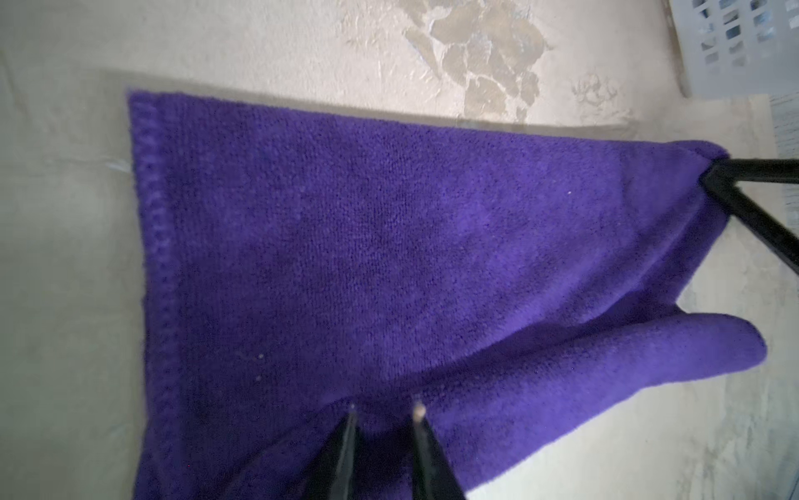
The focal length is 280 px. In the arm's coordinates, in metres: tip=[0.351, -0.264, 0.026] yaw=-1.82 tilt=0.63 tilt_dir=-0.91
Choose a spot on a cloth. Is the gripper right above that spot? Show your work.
Cloth: at (389, 259)
Going straight down, the gripper lands at: (370, 389)
Offset right in the image ≈ 0.009 m
Offset up in the image ≈ 0.045 m
Image right, in the arm's axes = (cos(yaw), sin(yaw)) = (cos(-1.82), sin(-1.82)) = (-0.247, -0.969)
Image up, in the arm's axes = (-sin(yaw), cos(yaw)) = (0.969, -0.247)
Move = offset right * image right + offset up * image up = 0.009 * (-0.247, -0.969) + 0.045 * (0.969, -0.247) = (0.041, -0.020) m
Goal = tip + move = (0.351, -0.264) + (0.041, -0.020) = (0.392, -0.284) m
Distance to move = sqrt(0.041^2 + (-0.020)^2) = 0.046 m
Lined up (within 0.02 m)? 0.046 >= 0.02, so no
